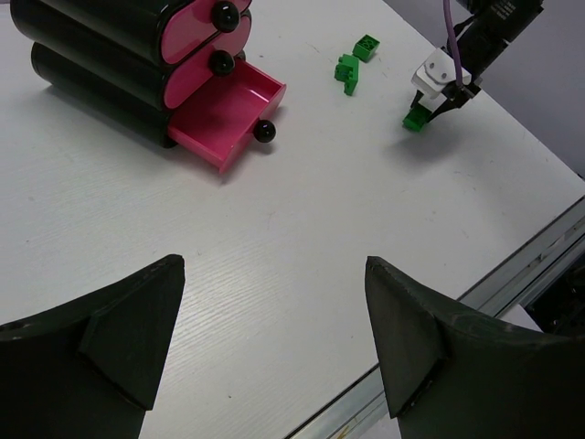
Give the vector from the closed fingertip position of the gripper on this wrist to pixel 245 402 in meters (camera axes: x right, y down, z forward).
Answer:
(-0.033, 0.153, 0.187)

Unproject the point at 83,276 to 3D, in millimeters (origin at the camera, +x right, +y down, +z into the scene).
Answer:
(-204, 54, 360)

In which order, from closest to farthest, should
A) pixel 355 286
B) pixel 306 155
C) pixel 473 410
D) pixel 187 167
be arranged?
pixel 473 410 < pixel 355 286 < pixel 187 167 < pixel 306 155

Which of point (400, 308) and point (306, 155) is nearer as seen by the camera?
point (400, 308)

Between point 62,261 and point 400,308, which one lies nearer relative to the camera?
point 400,308

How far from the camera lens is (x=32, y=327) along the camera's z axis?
0.073 m

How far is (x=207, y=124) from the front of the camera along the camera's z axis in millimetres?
485

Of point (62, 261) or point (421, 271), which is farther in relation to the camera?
point (421, 271)

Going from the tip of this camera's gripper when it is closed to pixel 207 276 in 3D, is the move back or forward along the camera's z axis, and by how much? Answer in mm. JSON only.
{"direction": "forward", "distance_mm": 240}

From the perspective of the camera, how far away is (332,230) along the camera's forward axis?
45.7cm

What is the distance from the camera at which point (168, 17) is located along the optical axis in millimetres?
321

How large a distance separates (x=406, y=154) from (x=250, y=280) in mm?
326

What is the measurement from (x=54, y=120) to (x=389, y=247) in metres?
0.455

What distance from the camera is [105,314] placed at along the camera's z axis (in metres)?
0.086

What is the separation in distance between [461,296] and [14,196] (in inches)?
21.10

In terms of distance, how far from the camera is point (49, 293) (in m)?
0.345

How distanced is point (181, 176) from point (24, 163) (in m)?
0.176

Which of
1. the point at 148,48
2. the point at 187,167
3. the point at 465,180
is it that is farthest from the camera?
the point at 465,180

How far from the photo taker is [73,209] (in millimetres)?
393

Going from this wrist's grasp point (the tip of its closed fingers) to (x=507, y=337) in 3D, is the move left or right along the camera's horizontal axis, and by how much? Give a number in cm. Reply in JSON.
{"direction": "right", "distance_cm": 4.6}

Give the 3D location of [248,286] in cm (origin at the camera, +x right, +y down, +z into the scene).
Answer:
(-4.1, 7.0, 39.4)

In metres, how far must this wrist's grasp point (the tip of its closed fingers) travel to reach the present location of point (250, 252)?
0.269

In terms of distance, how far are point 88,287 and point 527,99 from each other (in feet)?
2.684

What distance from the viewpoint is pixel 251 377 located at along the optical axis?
13.72 inches

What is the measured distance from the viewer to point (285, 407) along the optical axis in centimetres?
34.2

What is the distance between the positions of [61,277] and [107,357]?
323 millimetres

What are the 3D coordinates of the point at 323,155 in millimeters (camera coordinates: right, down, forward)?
(54, -97, 518)
